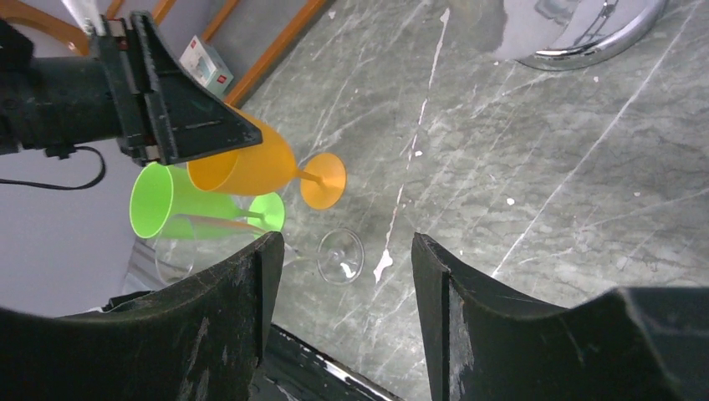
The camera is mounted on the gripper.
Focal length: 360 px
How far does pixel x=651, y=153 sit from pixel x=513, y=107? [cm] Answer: About 12.0 centimetres apart.
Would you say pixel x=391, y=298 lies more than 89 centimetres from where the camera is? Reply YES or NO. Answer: NO
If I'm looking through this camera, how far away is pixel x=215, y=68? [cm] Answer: Around 55.9 centimetres.
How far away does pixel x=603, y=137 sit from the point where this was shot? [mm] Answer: Around 312 millimetres.
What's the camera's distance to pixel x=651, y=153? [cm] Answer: Roughly 29.2 centimetres.
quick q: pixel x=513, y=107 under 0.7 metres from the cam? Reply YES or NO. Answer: YES
